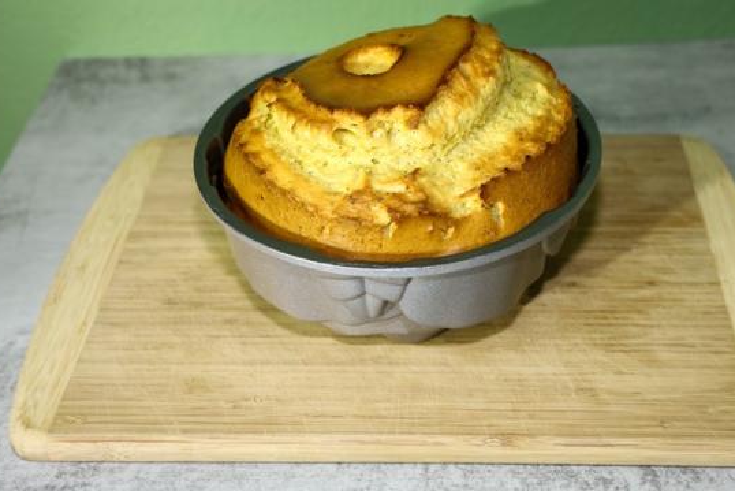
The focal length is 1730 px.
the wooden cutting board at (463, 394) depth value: 1036mm
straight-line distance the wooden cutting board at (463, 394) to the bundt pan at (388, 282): 90mm
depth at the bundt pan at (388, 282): 997mm
